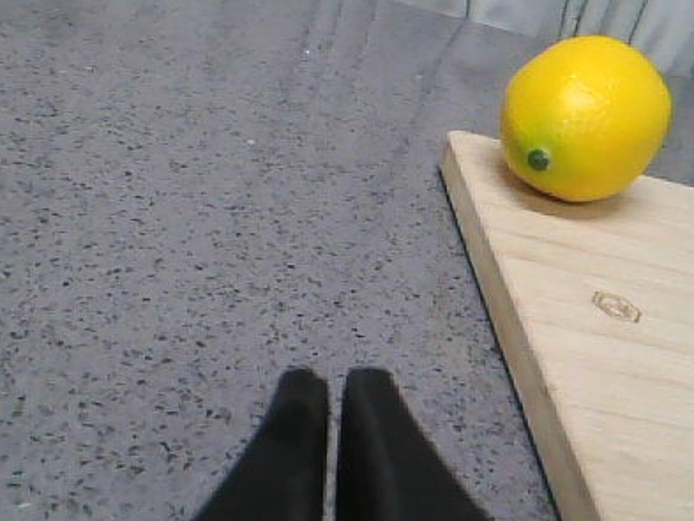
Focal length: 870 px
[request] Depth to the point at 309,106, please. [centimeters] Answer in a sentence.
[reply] It's 44.2 cm away.
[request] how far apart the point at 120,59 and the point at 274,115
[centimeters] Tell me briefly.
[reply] Around 8.5 cm.
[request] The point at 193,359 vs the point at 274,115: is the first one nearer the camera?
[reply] yes
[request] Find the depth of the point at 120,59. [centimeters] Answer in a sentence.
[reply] The point at 120,59 sits about 42.9 cm away.
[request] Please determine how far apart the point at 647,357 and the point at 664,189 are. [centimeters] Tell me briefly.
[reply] Close to 16.5 cm.
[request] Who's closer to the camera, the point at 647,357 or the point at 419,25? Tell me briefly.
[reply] Going with the point at 647,357.
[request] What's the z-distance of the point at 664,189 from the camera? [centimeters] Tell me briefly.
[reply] About 41.8 cm from the camera.
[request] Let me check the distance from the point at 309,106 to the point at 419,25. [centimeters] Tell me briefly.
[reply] About 24.3 cm.
